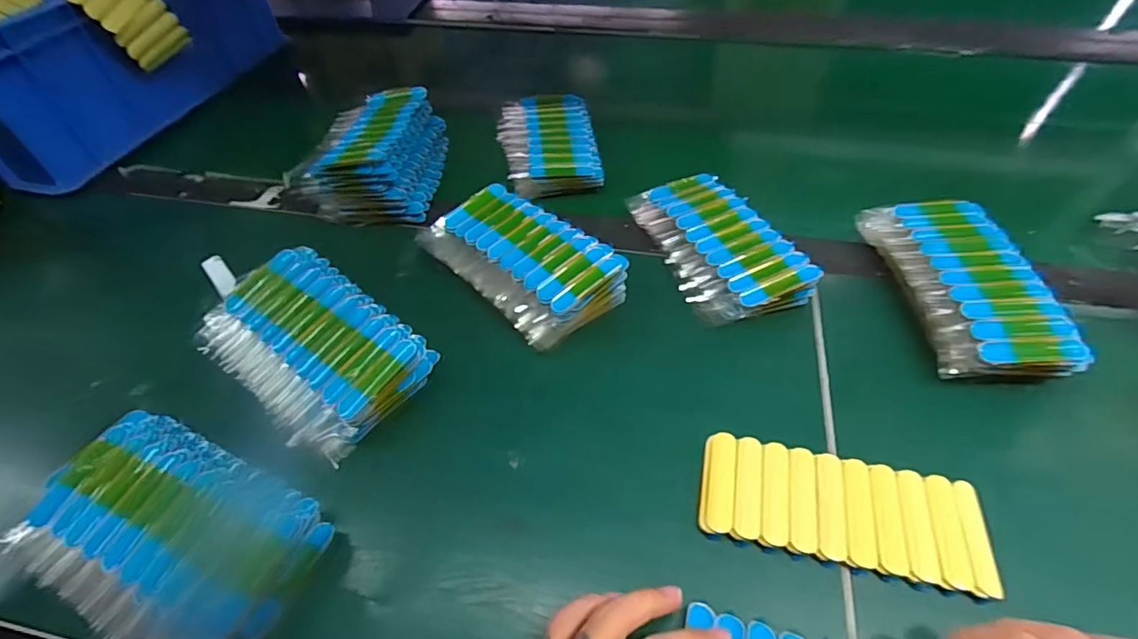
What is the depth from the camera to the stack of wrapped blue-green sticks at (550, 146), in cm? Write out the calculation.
Edge pixels: (537, 95), (560, 194)
Real size parallel to the image plane ~ 10.5 cm
Apparent size = sqrt((560 - 537)**2 + (194 - 95)**2) = 102 px
Focal length ~ 530 px
Distance from the camera = focal length * real size / apparent size = 530 * 10.5 / 102 = 54.6 cm
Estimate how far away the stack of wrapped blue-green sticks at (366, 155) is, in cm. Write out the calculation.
Edge pixels: (285, 173), (443, 173)
Real size parallel to the image plane ~ 15.4 cm
Apparent size = 443 - 285 = 158 px
Distance from the camera = focal length * real size / apparent size = 530 * 15.4 / 158 = 51.7 cm
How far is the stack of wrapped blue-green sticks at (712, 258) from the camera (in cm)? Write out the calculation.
Edge pixels: (650, 188), (784, 309)
Real size parallel to the image plane ~ 14.6 cm
Apparent size = sqrt((784 - 650)**2 + (309 - 188)**2) = 181 px
Distance from the camera = focal length * real size / apparent size = 530 * 14.6 / 181 = 42.8 cm
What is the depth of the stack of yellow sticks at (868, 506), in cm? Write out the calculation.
Edge pixels: (701, 475), (990, 544)
Real size parallel to the image plane ~ 17.2 cm
Apparent size = sqrt((990 - 701)**2 + (544 - 475)**2) = 297 px
Distance from the camera = focal length * real size / apparent size = 530 * 17.2 / 297 = 30.7 cm
